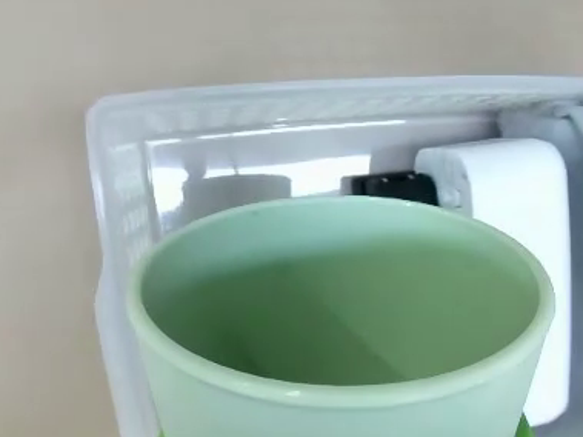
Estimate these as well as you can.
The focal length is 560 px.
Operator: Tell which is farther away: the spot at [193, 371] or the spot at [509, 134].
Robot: spot at [509, 134]
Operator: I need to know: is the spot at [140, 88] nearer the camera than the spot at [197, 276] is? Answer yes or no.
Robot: No
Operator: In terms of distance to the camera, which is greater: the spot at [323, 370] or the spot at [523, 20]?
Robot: spot at [523, 20]
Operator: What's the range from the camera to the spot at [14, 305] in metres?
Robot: 0.257
